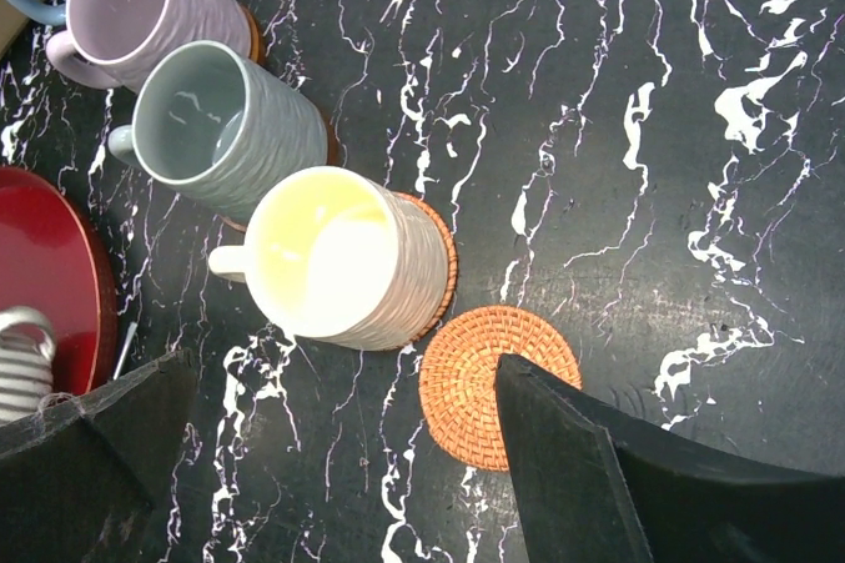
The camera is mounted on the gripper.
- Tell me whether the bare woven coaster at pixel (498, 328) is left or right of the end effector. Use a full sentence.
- In the photo, the bare woven coaster at pixel (498, 328) is found to the right of the gripper.
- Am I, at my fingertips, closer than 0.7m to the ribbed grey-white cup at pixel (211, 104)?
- Yes.
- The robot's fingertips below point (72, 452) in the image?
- No.
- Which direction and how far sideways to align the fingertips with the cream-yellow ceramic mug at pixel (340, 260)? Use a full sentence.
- I need to move sideways to line up with the cream-yellow ceramic mug at pixel (340, 260), and the move is 0.009m to the left.
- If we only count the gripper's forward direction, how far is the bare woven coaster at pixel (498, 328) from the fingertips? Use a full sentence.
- In the gripper's forward direction, the gap from the tips to the bare woven coaster at pixel (498, 328) measures 0.115m.
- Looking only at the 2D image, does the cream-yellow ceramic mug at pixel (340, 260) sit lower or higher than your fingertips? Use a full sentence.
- The cream-yellow ceramic mug at pixel (340, 260) is higher in the 2D image.
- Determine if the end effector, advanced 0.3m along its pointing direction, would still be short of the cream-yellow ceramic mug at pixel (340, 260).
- No.
